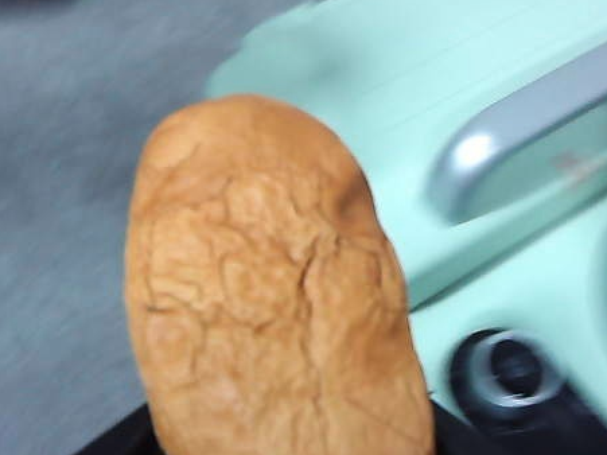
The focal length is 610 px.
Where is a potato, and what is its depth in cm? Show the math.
Location: (276, 342)
Opposite edges: (141, 373), (407, 316)
Size in the image = √((407 − 141)² + (373 − 316)²) = 272 px
Physical size ≈ 4.6 cm
Depth = focal length × physical size / size in the image = 610 × 4.6 / 272 = 10.3 cm
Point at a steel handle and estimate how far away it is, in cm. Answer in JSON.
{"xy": [547, 119], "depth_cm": 24.2}
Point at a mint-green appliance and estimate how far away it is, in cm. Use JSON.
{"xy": [518, 113], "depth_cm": 24.2}
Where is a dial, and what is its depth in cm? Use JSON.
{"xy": [508, 373], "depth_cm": 24.5}
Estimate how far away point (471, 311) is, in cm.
28.0
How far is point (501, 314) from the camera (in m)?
0.279
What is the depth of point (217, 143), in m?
0.107
